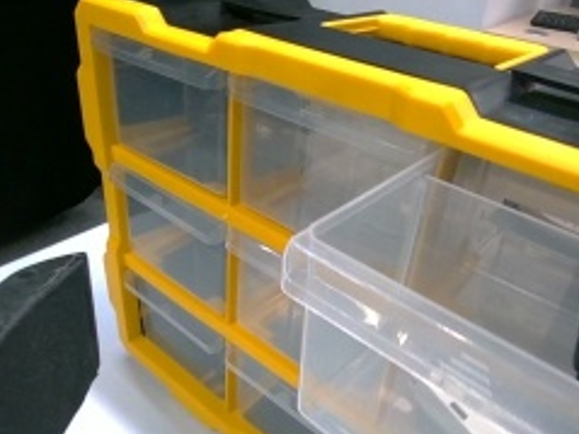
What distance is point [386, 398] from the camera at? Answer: 6.4 inches
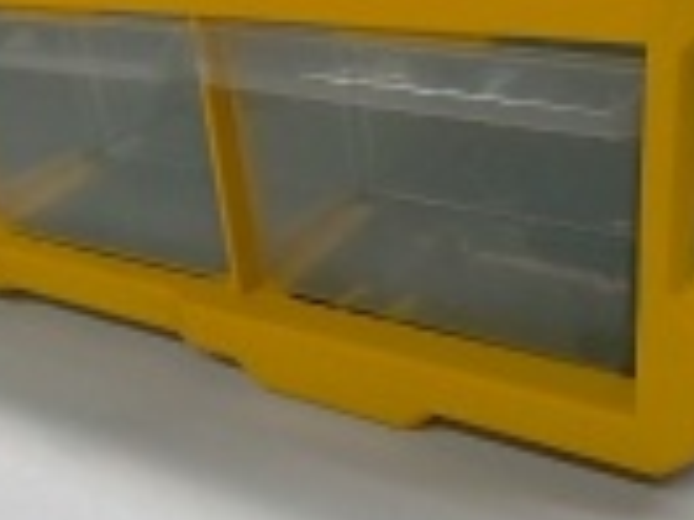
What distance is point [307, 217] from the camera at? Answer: 12.3 inches
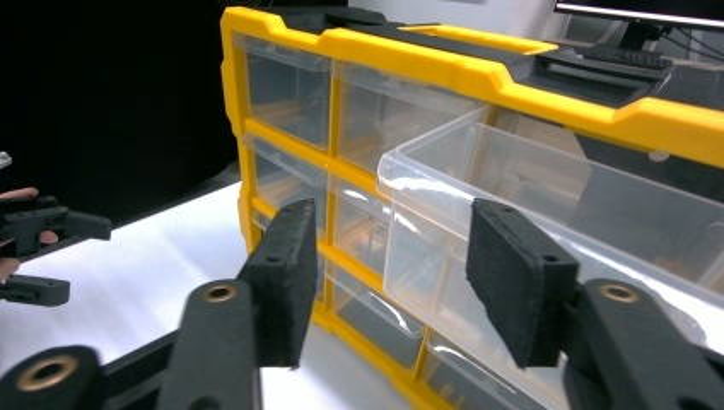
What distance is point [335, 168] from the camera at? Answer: 12.2 inches
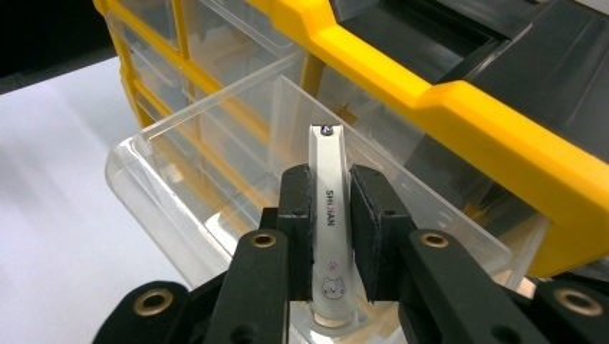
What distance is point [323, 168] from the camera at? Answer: 3.5 inches
